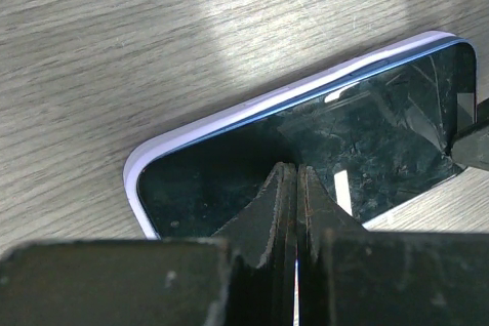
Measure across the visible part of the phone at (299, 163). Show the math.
Actual span ≈ 15.2 cm
Edge pixels: (141, 226), (475, 94)
Span in the image = √((475 − 141)² + (226 − 94)²) = 359 px
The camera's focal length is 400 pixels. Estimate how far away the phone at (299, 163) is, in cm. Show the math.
Distance from the camera = focal length × actual span ÷ span in the image = 400 × 15.2 ÷ 359 = 16.9 cm
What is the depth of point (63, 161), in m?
0.13
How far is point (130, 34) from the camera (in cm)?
12.6
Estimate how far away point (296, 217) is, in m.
0.09
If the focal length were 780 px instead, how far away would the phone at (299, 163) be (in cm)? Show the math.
Distance from the camera = focal length × actual span ÷ span in the image = 780 × 15.2 ÷ 359 = 33.0 cm
